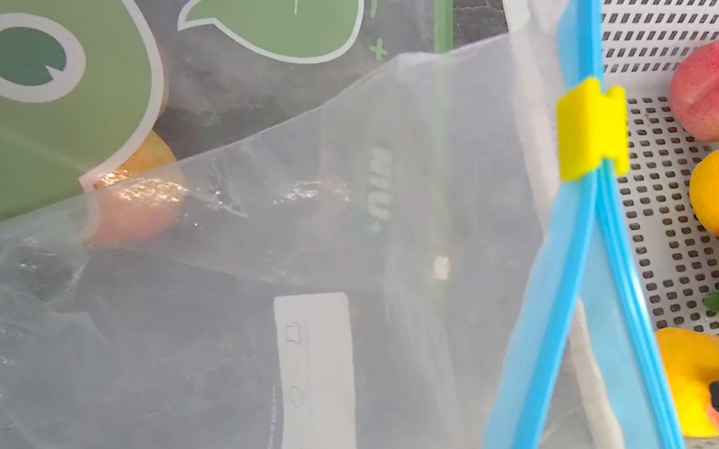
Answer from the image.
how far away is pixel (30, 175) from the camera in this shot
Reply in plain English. From the lens, pixel (30, 175) is about 297mm away.
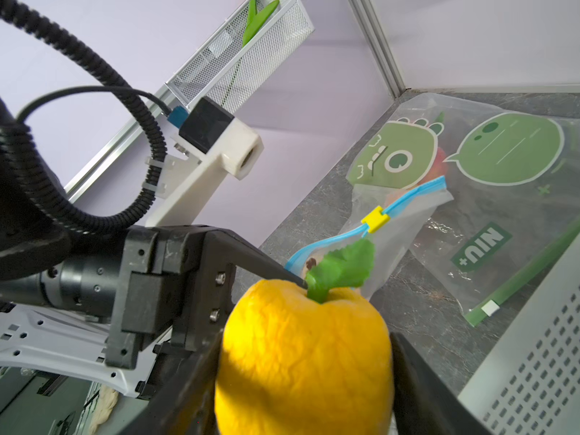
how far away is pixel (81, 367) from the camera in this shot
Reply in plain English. From the lens, pixel (81, 367) is about 328mm away.
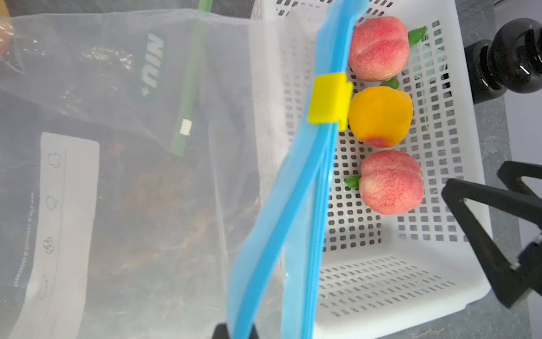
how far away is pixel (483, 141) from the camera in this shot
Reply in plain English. From the lens, pixel (483, 141) is about 592mm away.
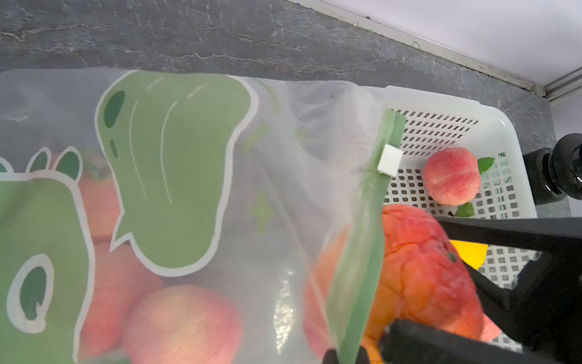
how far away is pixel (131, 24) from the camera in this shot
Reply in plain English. From the lens, pixel (131, 24) is about 342mm away.
